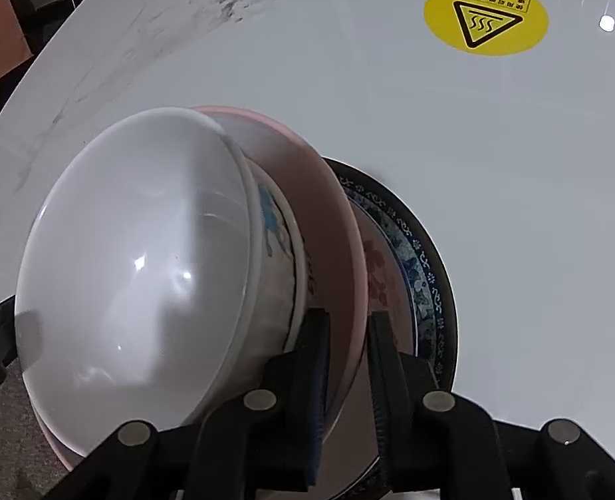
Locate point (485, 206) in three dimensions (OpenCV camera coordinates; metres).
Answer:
(0.096, -0.023, 0.206)

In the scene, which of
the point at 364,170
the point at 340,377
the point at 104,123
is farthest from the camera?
the point at 104,123

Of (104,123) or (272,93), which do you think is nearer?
(272,93)

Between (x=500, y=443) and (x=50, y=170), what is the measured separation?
0.418m

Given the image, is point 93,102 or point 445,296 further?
point 93,102

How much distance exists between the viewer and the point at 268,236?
104 mm

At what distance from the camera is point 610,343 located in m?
0.161

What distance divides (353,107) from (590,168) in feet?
0.510

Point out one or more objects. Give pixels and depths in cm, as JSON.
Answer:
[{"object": "floral-walled bowl", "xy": [278, 232], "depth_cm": 11.0}, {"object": "blue-and-black patterned plate", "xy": [427, 278], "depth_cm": 17.6}, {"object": "white bowl", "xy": [138, 271], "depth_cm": 16.3}]

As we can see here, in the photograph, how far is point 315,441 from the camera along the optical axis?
2.95 inches

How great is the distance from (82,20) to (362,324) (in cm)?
60.0

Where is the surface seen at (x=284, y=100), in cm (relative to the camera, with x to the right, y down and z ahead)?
(-1.7, -10.4, 27.3)

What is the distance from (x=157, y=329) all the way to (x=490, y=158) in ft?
0.641

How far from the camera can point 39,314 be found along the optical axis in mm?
137

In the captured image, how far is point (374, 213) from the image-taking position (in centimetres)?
19.6

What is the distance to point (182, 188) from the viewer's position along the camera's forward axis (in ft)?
0.505

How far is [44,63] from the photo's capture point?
45.2 cm

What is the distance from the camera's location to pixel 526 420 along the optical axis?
0.165 metres
